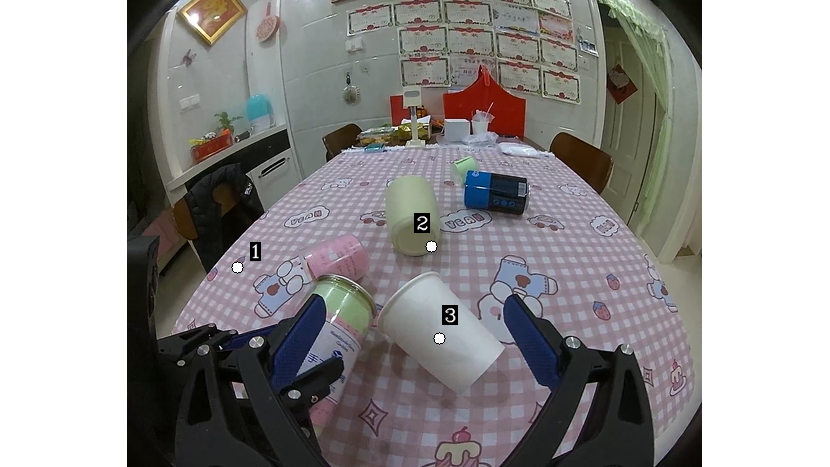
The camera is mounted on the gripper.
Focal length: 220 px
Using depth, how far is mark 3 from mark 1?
about 14.2 inches

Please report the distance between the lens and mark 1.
about 11.6 inches

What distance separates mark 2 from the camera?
about 11.3 inches

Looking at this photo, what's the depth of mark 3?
about 5.8 inches

